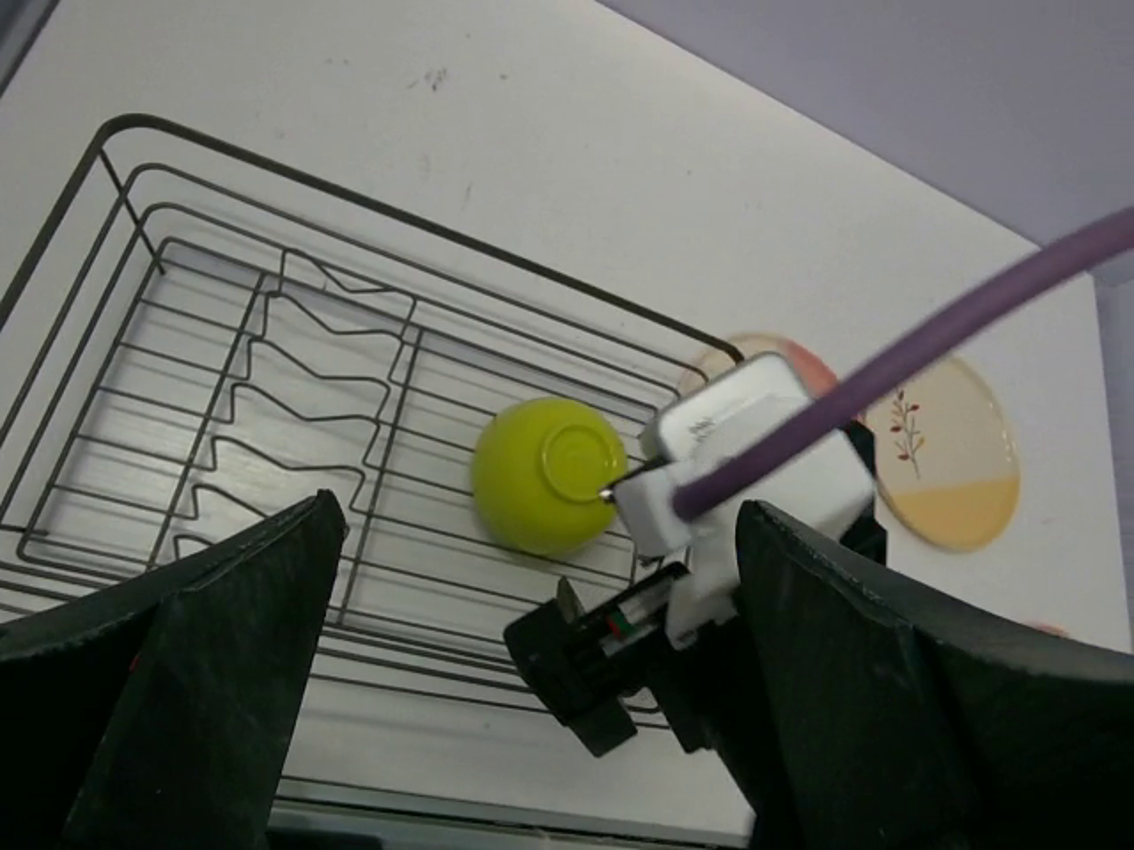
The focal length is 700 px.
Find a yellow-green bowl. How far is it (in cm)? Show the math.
Pixel: (544, 459)
Endpoints: (527, 552), (565, 401)
Span in pixels = √((565 − 527)² + (552 − 401)²) = 156 px
Real span ≈ 10.3 cm
Distance = focal length × real span / span in pixels = 700 × 10.3 / 156 = 46.2 cm
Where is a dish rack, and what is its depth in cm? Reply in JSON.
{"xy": [245, 335], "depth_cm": 46.0}
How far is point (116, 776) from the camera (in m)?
0.076
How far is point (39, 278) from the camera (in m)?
0.420
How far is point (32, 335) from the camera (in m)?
0.411
